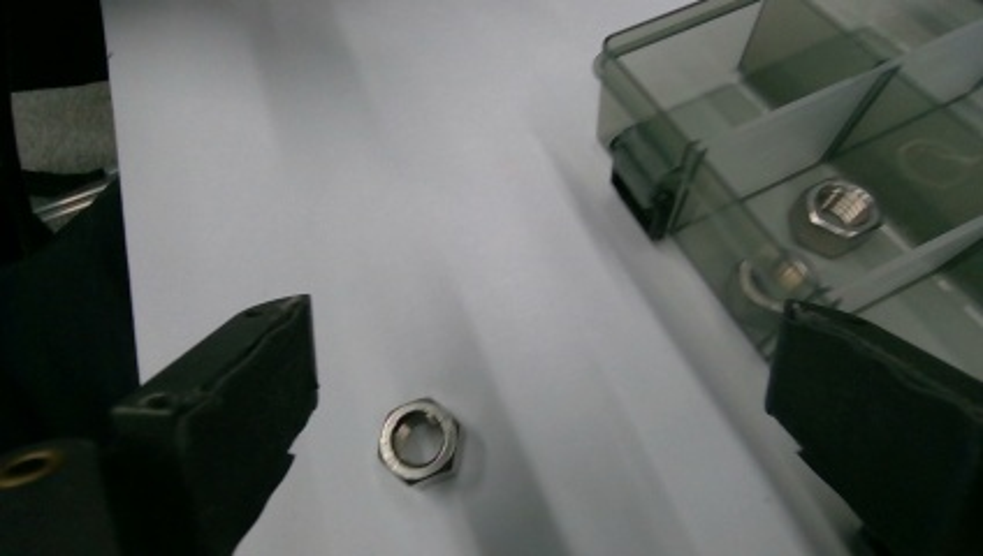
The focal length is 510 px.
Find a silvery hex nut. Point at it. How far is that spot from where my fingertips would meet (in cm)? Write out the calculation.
Where the fingertips would meet: pixel (530, 307), depth ≈ 11.2 cm
Silvery hex nut: pixel (418, 418), depth ≈ 14.4 cm
Ahead = object depth - fingertip depth = 14.4 - 11.2 = 3.2 cm
Right of the fingertips ≈ -3.0 cm
Down from the fingertips ≈ 3.4 cm
Total distance = √(ahead² + right² + down²) = √(3.2² + (-3.0)² + 3.4²) = 5.5 cm
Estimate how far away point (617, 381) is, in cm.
14.6
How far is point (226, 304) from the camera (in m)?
0.173
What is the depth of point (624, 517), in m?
0.130
